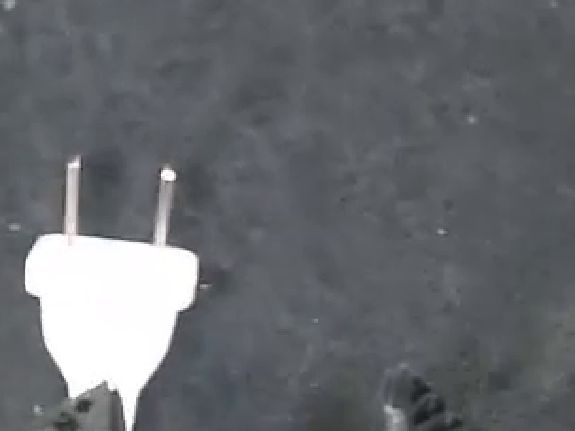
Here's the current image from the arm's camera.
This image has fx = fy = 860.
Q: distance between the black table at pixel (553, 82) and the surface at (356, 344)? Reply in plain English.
That's roughly 4.8 cm.
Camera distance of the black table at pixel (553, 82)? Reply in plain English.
About 12.8 cm.
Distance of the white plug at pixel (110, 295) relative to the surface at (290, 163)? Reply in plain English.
Around 3.3 cm, point to point.
